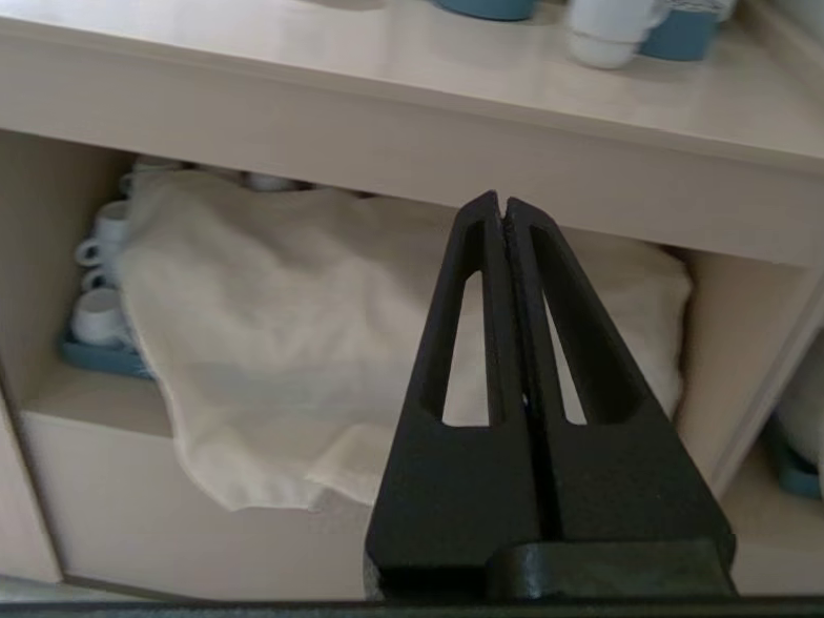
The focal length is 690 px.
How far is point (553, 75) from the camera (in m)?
0.605
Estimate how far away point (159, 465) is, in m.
0.853
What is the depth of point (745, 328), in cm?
70.8
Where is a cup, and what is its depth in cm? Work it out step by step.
Pixel: (617, 12)
Opposite edges: (568, 9), (649, 32)
Apparent size = √((649 - 568)² + (32 - 9)²) = 84 px
Physical size ≈ 7.5 cm
Depth = focal length × physical size / apparent size = 690 × 7.5 / 84 = 61.6 cm
